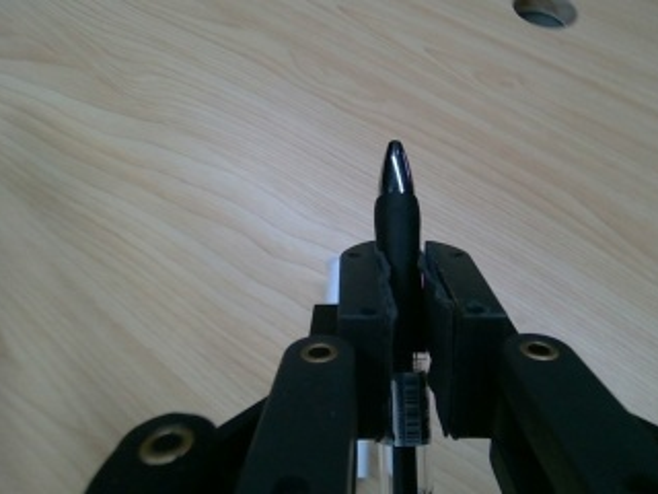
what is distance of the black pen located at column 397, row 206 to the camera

~9.6 centimeters

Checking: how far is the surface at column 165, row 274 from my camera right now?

~22.2 centimeters

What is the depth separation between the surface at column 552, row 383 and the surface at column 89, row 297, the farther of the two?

~15.7 centimeters

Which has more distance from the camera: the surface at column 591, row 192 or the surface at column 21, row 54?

The surface at column 21, row 54

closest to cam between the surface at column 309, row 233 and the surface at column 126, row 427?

The surface at column 126, row 427

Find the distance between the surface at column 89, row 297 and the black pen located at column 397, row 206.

~17.8 centimeters

